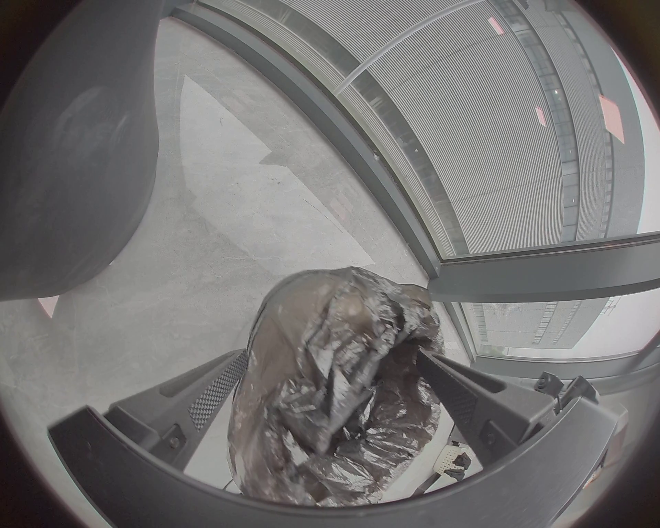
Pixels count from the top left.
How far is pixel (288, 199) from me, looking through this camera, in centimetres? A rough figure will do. 34 cm
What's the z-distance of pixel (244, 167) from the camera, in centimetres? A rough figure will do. 28 cm
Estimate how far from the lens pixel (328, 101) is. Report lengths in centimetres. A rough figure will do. 37 cm
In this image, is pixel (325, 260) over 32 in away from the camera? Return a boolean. False
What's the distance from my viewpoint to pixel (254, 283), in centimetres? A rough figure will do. 29 cm
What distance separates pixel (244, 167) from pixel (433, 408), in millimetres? 469 mm
